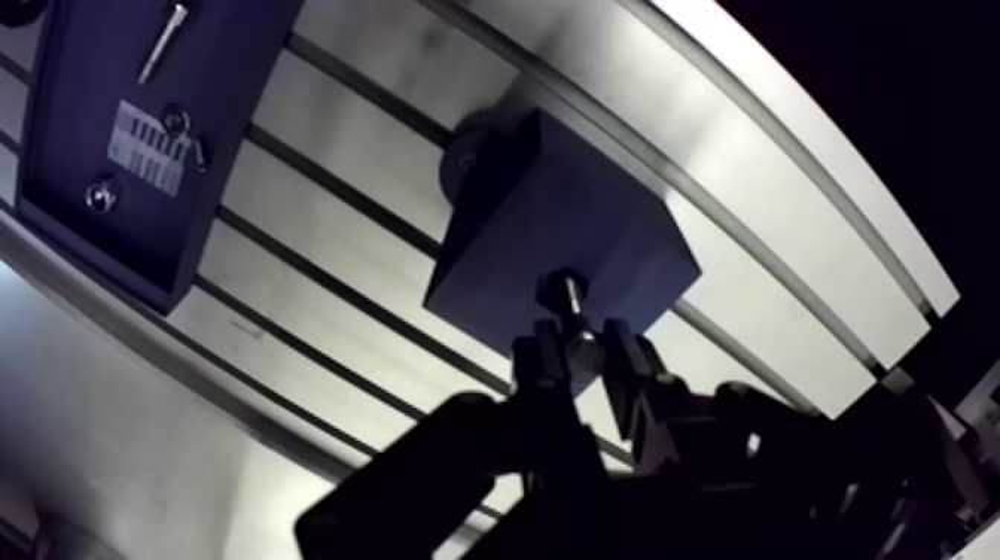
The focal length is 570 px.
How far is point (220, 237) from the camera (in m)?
0.287
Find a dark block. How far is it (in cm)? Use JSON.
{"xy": [554, 209], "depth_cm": 18.9}
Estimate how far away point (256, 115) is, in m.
0.251
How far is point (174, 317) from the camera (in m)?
0.318
